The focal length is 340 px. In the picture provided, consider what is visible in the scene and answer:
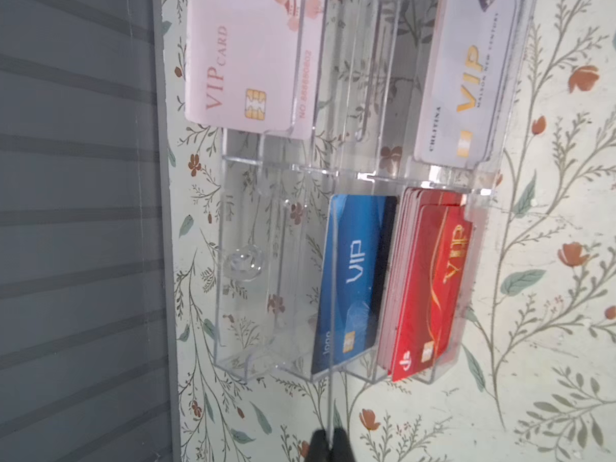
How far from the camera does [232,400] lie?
33.1 cm

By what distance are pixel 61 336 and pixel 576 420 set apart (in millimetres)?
412

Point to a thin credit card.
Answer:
(330, 315)

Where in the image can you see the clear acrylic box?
(264, 260)

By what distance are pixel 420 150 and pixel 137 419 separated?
0.428 m

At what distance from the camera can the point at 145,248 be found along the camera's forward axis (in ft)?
1.303

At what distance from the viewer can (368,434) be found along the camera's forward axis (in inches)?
9.51

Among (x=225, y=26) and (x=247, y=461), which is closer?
(x=225, y=26)

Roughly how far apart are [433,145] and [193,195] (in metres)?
0.245

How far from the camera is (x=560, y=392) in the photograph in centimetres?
16.9

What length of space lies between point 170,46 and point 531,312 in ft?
1.168

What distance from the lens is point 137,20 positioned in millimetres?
371

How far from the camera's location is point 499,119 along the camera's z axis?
0.562ft

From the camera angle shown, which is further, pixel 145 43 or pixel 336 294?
pixel 145 43

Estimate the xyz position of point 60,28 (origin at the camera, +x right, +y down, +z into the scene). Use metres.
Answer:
(-0.212, -0.162, 0.321)

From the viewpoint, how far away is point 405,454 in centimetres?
22.6

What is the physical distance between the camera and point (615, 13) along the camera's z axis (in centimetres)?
14.8

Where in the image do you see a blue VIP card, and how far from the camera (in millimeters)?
(355,273), 175 millimeters

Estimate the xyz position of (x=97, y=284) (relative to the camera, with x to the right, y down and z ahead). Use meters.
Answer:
(-0.212, 0.052, 0.360)

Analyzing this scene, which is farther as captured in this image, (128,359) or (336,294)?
(128,359)
